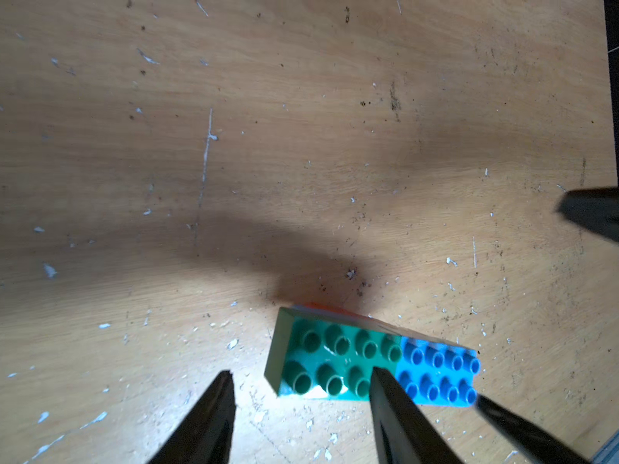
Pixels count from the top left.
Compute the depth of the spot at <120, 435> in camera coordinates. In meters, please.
0.141
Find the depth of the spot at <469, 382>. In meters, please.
0.162
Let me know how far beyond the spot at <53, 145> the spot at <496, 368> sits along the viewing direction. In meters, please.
0.172
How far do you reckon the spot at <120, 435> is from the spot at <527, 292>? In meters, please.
0.426
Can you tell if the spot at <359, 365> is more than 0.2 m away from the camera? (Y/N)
N.
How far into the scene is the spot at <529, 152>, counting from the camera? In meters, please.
0.348
